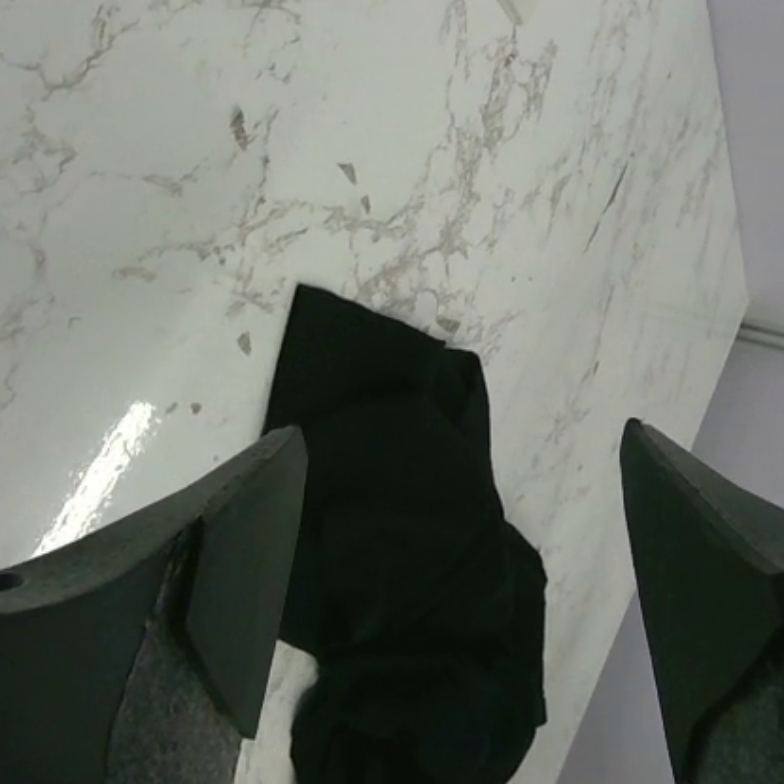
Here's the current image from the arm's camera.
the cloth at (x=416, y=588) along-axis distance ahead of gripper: 85 mm
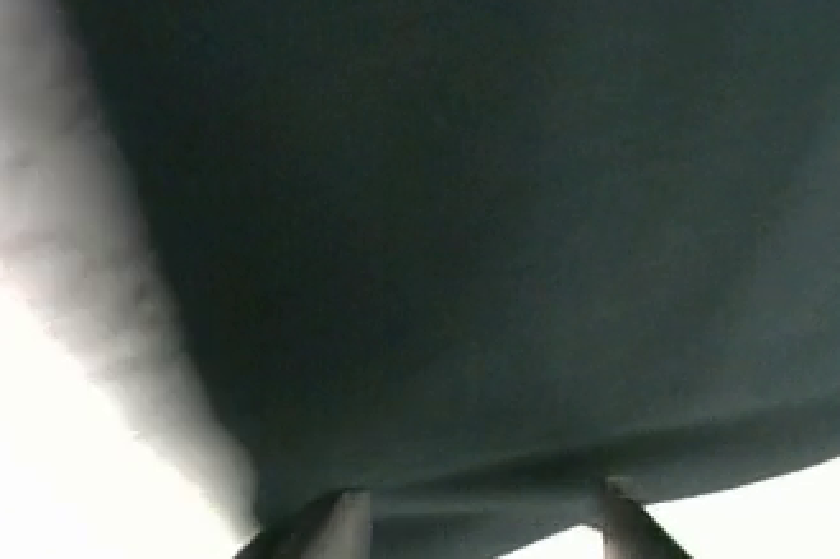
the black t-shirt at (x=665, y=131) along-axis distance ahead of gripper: 24 mm
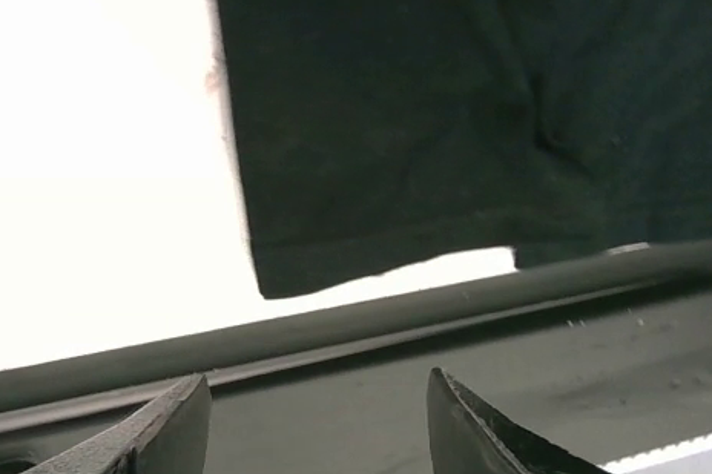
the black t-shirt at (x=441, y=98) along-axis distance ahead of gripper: 122 mm
